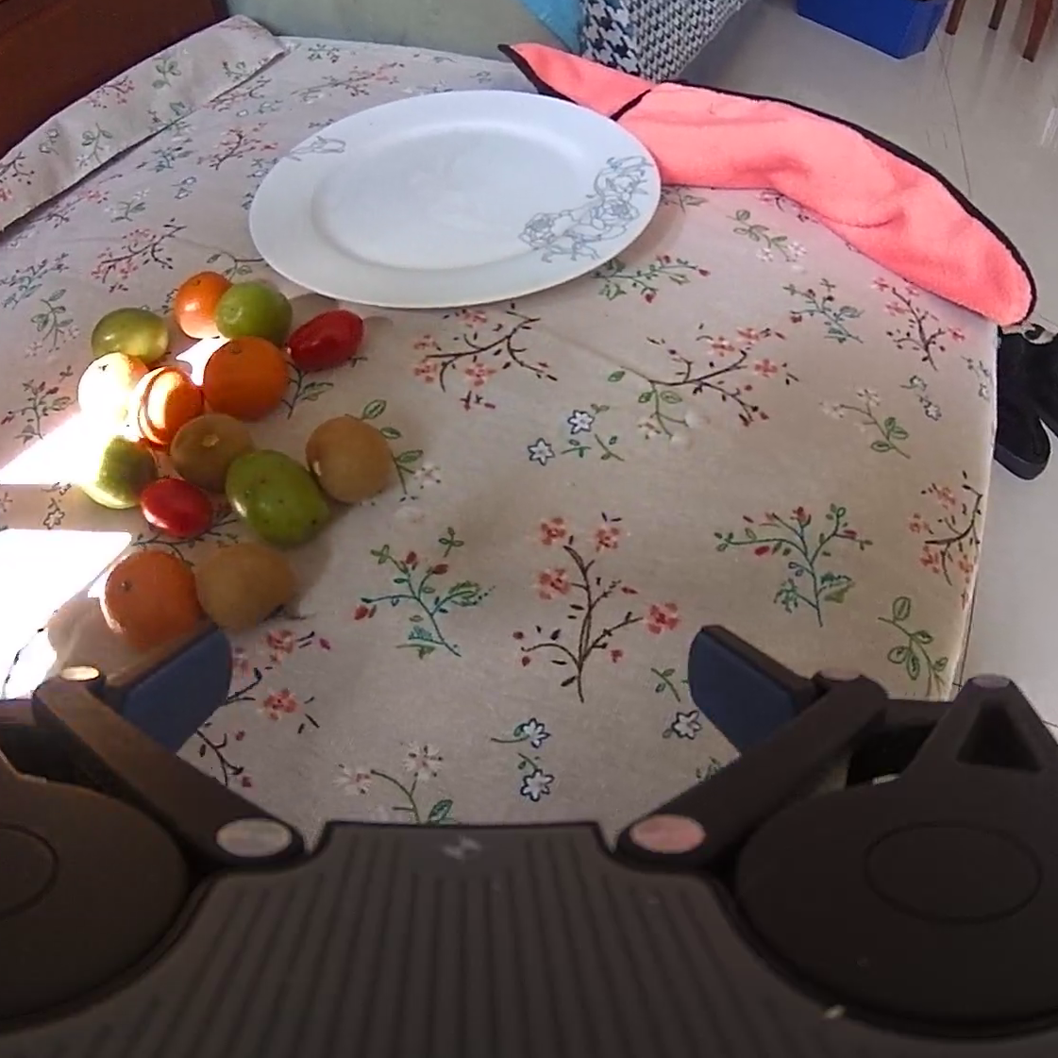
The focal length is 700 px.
right or left: where does the brownish-green fruit near (x=272, y=489) have to go to get to the pink towel near (x=875, y=194)? Right
If the gripper picked up the white plate near (x=450, y=199), would it bring it closer to the camera or farther from the camera to place it at the brownish-green fruit near (x=272, y=489)? Closer
Which side of the image would the white plate near (x=450, y=199) move toward on its way to the brownish-green fruit near (x=272, y=489), the left or the right? Left
The white plate near (x=450, y=199) is the goal: which vertical direction on screen gets the brownish-green fruit near (x=272, y=489) there? Up
Is a finger opening of 1 cm too small for the brownish-green fruit near (x=272, y=489)? Yes
Where is the brownish-green fruit near (x=272, y=489) vertically in the frame compared to the pink towel near (x=875, y=194), up or down? Down
